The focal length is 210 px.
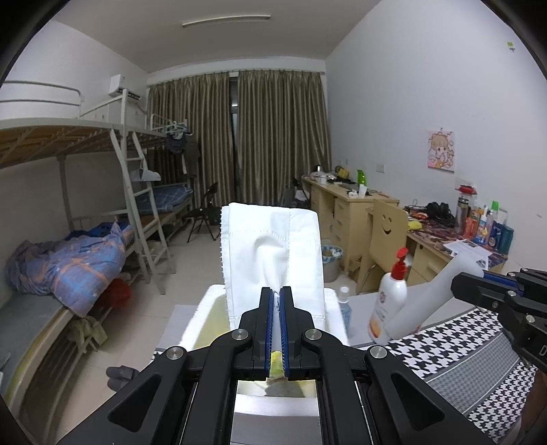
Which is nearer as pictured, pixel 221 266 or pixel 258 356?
pixel 258 356

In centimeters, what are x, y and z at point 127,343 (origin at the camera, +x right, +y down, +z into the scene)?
(-104.0, 74.0, 107.1)

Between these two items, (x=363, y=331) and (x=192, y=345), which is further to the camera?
(x=363, y=331)

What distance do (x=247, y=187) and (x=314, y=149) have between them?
139.1 centimetres

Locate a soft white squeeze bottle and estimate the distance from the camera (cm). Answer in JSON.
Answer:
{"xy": [434, 301], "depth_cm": 11.6}

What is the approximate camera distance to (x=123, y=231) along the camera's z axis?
1416 mm

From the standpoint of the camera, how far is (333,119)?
3142 millimetres

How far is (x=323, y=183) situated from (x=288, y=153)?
4.082ft

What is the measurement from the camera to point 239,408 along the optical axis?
4.87 inches

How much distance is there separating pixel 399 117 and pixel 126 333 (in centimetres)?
297.6

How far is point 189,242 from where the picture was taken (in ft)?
9.042

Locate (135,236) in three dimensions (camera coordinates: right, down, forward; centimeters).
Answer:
(-126.0, -1.6, 160.5)

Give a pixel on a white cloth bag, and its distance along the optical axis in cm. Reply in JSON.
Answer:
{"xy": [271, 260], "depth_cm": 14.1}

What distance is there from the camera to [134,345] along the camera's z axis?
1.075m

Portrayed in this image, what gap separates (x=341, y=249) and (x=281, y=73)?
10.663 ft

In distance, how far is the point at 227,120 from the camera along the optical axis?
3170 millimetres

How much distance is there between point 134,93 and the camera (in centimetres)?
225.4

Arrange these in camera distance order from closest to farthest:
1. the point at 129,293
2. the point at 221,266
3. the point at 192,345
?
the point at 192,345 → the point at 129,293 → the point at 221,266

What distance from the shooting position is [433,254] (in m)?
0.788
